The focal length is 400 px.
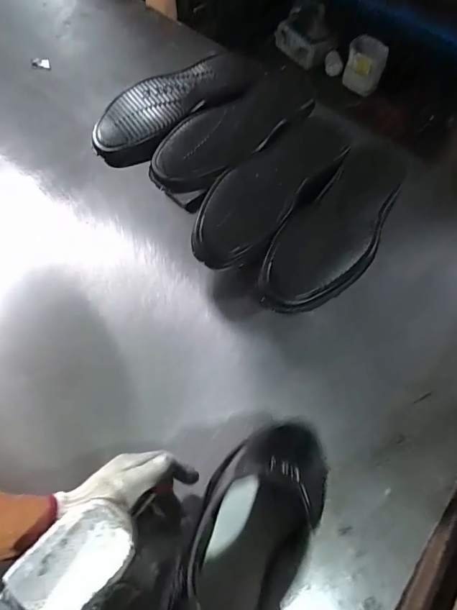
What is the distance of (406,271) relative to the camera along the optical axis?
66.1 centimetres

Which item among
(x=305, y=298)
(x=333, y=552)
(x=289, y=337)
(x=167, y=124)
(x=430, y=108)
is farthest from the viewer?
(x=430, y=108)

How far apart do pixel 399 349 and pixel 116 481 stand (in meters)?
0.44

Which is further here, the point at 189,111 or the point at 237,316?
the point at 237,316

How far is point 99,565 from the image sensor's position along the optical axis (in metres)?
0.32

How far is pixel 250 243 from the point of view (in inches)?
17.76

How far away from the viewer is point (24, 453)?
520 mm

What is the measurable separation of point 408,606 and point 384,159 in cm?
118.2

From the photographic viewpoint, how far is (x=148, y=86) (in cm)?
57.2

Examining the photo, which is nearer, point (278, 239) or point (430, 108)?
point (278, 239)

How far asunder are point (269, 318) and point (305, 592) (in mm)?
349

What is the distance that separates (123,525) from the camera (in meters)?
0.33

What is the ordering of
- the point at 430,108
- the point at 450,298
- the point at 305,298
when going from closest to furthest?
the point at 305,298
the point at 450,298
the point at 430,108

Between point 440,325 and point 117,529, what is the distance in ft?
1.82

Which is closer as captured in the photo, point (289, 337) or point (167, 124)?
point (167, 124)

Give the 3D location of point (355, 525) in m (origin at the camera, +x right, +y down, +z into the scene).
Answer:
(0.158, 0.274, 0.496)

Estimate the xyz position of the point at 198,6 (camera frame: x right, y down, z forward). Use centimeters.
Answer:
(-16.7, -167.6, 223.7)

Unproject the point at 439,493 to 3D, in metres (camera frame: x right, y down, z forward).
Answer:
(0.278, 0.248, 0.526)

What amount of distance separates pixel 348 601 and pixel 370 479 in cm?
13.9

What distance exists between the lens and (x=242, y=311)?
62.7cm

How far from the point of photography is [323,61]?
221.6 cm

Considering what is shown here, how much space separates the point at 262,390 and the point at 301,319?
122mm

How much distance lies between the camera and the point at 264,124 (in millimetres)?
544
